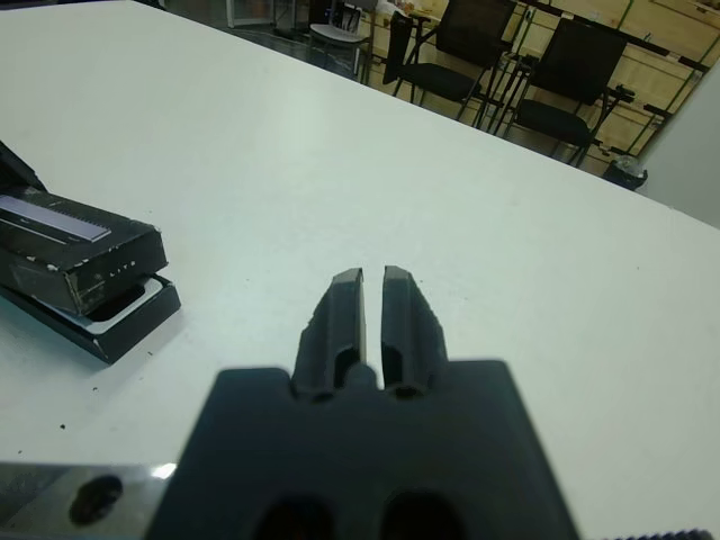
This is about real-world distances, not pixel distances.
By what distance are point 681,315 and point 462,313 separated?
247mm

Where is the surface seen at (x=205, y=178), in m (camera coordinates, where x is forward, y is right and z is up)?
(0.320, -0.159, 0.106)

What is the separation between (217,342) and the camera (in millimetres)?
203

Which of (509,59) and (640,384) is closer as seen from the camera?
(640,384)

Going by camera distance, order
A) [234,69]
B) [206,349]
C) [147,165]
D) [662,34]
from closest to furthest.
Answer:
1. [206,349]
2. [147,165]
3. [234,69]
4. [662,34]

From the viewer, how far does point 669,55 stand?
6.157 feet

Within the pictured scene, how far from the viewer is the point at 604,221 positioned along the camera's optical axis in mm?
444

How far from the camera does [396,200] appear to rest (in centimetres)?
36.5

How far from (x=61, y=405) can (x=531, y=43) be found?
283.4 centimetres

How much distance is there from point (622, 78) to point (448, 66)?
1.088m

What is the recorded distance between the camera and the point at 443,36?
213.8cm

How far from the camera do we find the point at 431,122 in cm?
57.6

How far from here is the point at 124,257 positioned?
0.557 ft

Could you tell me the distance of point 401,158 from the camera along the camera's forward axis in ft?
1.457

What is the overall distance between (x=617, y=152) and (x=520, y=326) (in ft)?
8.957

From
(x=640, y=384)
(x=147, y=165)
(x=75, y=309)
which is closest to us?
(x=75, y=309)

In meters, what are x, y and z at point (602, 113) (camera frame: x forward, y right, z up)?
(2.060, 1.440, 1.096)

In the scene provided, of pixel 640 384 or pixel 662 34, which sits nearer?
pixel 640 384

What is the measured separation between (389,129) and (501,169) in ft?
0.579

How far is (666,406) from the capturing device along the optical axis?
0.798 ft

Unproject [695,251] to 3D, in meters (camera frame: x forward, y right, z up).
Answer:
(0.443, 0.439, 0.051)

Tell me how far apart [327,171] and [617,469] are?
362mm

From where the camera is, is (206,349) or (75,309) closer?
(75,309)
